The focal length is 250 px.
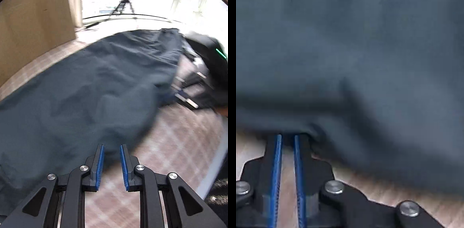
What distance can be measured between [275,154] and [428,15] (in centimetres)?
10.0

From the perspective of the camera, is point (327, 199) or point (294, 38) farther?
point (294, 38)

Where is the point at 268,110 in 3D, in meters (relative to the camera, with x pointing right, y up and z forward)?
(-0.037, 0.001, 0.108)

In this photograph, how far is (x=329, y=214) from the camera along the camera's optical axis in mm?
74

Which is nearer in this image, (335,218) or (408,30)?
(335,218)

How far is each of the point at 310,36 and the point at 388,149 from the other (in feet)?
0.20

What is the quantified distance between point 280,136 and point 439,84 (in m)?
0.08

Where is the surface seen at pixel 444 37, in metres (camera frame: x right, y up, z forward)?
(0.049, 0.035, 0.112)

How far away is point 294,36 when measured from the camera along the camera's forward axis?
0.359 feet

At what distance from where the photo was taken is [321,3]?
0.12 metres

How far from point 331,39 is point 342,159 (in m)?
0.06

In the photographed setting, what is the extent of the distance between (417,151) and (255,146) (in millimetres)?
73

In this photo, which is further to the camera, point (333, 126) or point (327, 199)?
point (333, 126)

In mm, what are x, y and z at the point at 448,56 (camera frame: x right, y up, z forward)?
(49, 25, 110)

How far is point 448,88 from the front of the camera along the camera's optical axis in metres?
0.10

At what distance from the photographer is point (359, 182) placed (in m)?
0.11

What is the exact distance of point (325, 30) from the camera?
11.2cm

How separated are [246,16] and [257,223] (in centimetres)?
10.1

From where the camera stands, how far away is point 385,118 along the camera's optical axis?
0.10 meters

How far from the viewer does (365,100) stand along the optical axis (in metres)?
0.10

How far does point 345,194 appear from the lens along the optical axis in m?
0.08
